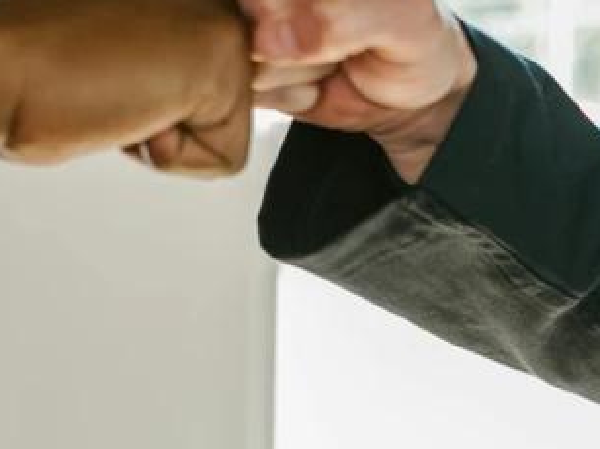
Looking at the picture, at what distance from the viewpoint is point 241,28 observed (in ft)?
1.84

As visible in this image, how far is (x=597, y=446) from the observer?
230 cm

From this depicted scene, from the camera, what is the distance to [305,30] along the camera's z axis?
1.81 ft

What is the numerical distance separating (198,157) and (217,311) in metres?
1.84

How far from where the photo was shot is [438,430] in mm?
2413

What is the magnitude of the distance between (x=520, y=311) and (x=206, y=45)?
0.24 m

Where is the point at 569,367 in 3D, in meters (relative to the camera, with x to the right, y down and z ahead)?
(0.15, 0.08, 0.71)

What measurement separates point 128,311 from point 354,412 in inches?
18.8

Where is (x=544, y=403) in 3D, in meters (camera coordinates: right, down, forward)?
(0.45, 0.32, 2.34)

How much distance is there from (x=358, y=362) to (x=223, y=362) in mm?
265

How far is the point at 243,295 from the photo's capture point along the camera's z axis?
7.82 feet

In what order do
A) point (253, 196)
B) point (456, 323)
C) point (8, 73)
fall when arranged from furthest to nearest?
1. point (253, 196)
2. point (456, 323)
3. point (8, 73)

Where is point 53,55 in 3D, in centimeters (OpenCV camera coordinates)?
(-9, -6, 47)

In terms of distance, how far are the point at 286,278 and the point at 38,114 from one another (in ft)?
6.61

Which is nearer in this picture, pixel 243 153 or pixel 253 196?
pixel 243 153

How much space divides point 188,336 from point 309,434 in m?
0.31

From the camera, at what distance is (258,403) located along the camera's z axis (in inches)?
94.4

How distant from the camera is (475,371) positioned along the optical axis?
7.83 feet

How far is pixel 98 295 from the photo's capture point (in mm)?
2494

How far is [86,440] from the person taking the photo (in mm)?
2520

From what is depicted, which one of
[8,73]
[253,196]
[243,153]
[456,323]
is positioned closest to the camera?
[8,73]

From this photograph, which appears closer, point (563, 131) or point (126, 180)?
point (563, 131)

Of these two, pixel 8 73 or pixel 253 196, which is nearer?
pixel 8 73
